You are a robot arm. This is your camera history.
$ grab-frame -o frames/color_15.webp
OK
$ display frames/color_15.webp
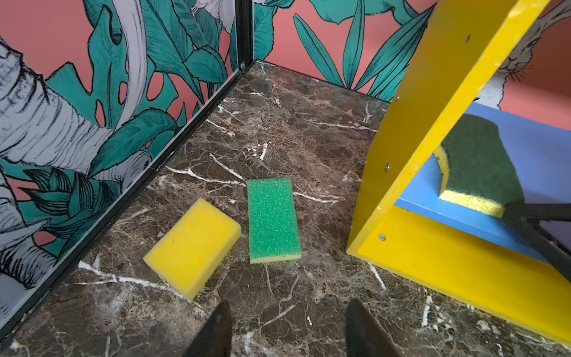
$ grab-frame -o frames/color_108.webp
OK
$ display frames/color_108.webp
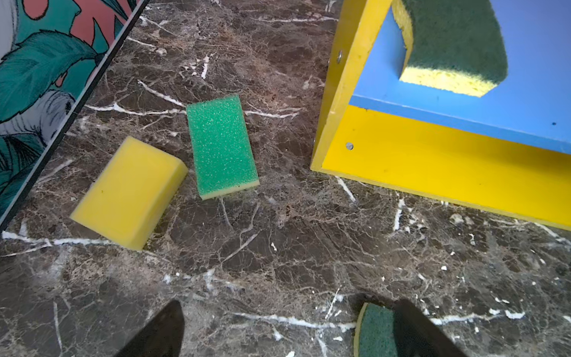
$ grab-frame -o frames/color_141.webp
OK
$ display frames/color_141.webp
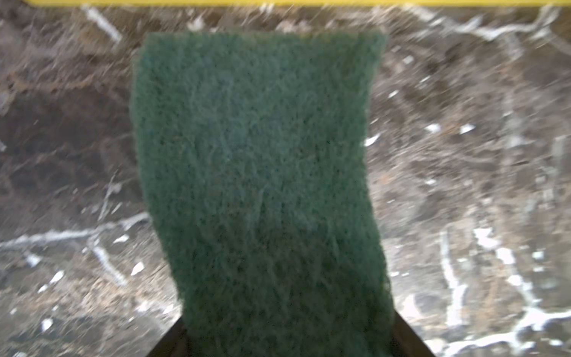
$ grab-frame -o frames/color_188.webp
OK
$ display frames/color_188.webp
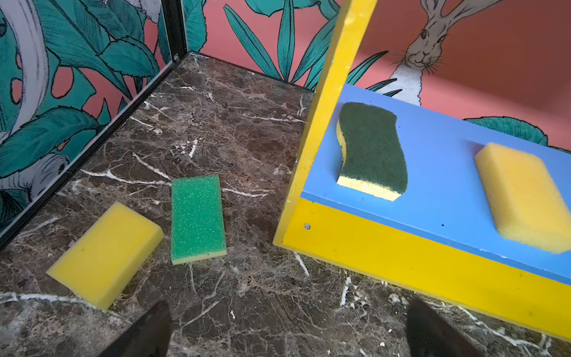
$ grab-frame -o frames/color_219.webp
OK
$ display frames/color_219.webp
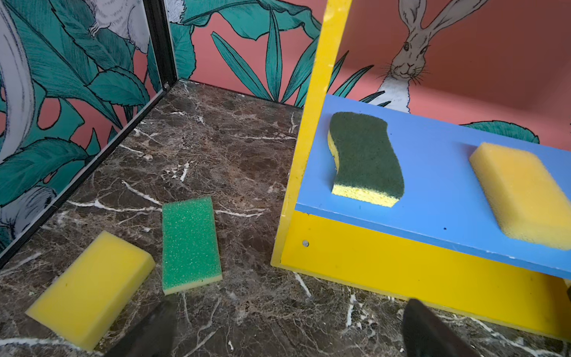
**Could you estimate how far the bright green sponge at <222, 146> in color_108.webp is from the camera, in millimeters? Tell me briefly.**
Depth: 306 mm.

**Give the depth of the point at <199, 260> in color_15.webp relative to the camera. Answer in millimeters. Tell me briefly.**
Close to 312 mm.

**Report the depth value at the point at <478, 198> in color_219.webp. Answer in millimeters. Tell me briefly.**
Roughly 288 mm from the viewpoint.

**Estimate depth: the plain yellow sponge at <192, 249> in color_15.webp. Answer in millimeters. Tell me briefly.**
Around 319 mm.

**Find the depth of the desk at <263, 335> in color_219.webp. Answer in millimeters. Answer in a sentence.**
I'd say 308 mm.

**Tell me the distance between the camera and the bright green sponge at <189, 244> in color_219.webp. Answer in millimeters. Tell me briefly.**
Maybe 341 mm.

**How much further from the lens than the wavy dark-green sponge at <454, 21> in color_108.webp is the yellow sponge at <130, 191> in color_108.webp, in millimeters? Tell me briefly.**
Looks like 87 mm.

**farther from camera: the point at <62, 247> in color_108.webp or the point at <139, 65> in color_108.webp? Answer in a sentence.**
The point at <139, 65> in color_108.webp is the farther one.

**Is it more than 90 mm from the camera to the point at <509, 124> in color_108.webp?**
yes

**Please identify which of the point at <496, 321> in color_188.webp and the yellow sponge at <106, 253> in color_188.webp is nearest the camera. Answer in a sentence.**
The yellow sponge at <106, 253> in color_188.webp is nearer the lens.

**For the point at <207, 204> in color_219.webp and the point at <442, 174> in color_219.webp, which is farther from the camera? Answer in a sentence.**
The point at <207, 204> in color_219.webp is deeper.

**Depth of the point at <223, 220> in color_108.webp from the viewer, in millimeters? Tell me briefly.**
Depth: 297 mm.

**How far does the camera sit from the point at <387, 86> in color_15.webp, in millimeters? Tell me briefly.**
587 mm, roughly.

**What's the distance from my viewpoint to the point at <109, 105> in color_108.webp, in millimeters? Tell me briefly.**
341 mm from the camera.

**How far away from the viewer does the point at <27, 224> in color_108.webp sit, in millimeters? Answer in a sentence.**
The point at <27, 224> in color_108.webp sits about 285 mm away.

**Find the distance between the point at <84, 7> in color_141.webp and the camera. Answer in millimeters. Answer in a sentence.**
The point at <84, 7> in color_141.webp sits about 185 mm away.

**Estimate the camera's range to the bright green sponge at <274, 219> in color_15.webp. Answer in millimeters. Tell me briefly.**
Looks like 363 mm.

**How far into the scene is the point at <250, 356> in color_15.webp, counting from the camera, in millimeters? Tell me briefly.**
About 291 mm.

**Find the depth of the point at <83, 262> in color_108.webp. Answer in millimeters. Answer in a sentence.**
The depth is 276 mm.

